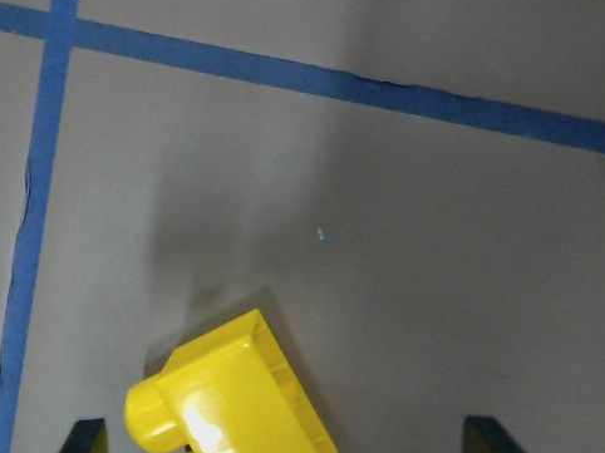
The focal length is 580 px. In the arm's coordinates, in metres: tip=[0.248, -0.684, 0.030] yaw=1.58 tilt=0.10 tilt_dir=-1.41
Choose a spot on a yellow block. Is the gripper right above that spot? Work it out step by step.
Yellow block: pixel (232, 427)
Going straight down, the gripper lands at: (288, 408)
Gap right in the image: about -0.017 m
Gap up in the image: about -0.006 m
Image right, in the arm's axes = (cos(yaw), sin(yaw)) = (cos(1.58), sin(1.58)) = (-0.009, 1.000)
Image up, in the arm's axes = (-sin(yaw), cos(yaw)) = (-1.000, -0.009)
Move = gap right * image right + gap up * image up = -0.017 * (-0.009, 1.000) + (-0.006) * (-1.000, -0.009) = (0.006, -0.017) m
Goal = tip + move = (0.248, -0.684) + (0.006, -0.017) = (0.254, -0.701) m
Length of the move = sqrt(0.006^2 + (-0.017)^2) = 0.018 m
Lined up (within 0.02 m)? 0.018 < 0.02, so yes
